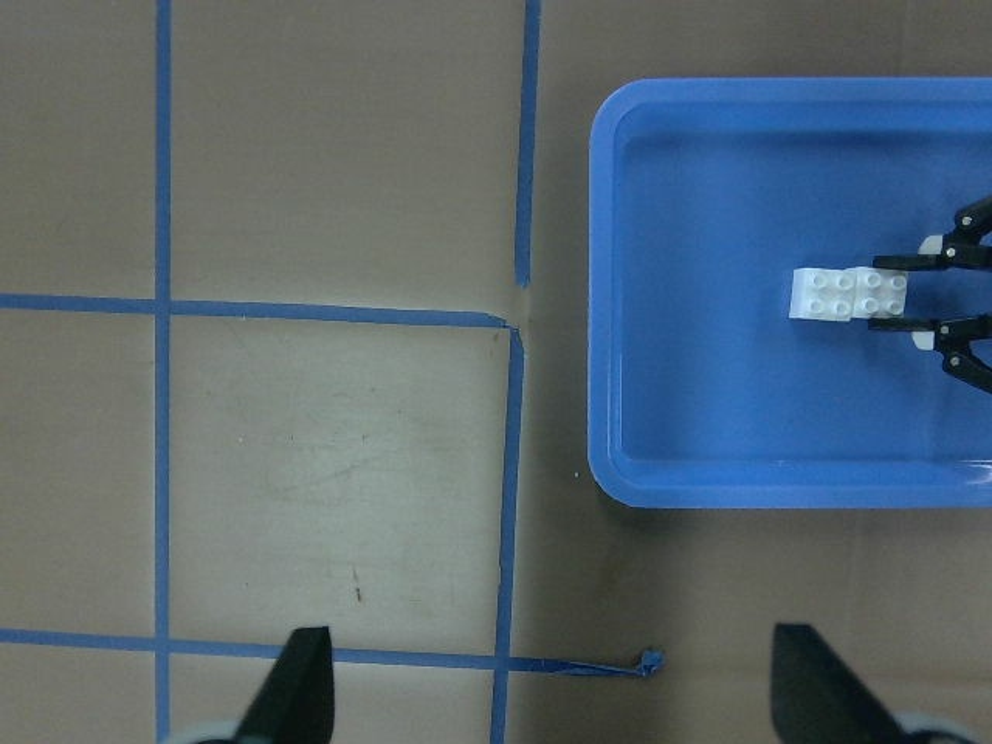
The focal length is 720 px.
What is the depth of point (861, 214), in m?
0.468
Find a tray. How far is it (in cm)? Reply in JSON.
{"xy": [713, 403], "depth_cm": 48.3}
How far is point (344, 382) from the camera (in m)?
0.487
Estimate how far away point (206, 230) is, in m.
0.479
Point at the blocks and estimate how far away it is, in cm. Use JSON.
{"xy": [850, 295], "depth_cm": 45.4}
